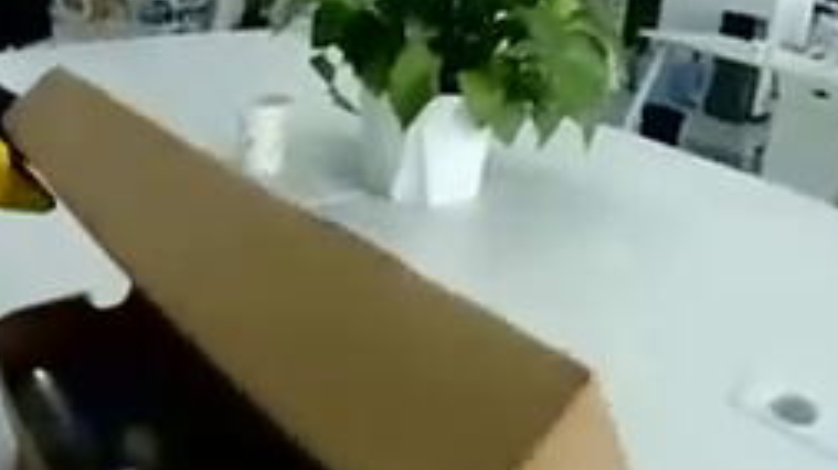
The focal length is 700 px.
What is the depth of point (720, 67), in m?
4.320
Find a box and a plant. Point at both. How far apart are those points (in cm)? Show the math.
Box: pixel (395, 388), depth ≈ 11.5 cm
Plant: pixel (435, 11), depth ≈ 63.9 cm
Gap across the image ≈ 20.9 cm
Depth gap = 63.9 - 11.5 = 52.4 cm
Straight-line distance = √(gap across the image² + depth gap²) = √(20.9² + 52.4²) = 56.4 cm
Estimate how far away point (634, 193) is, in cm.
88.5
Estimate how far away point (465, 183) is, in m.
0.774
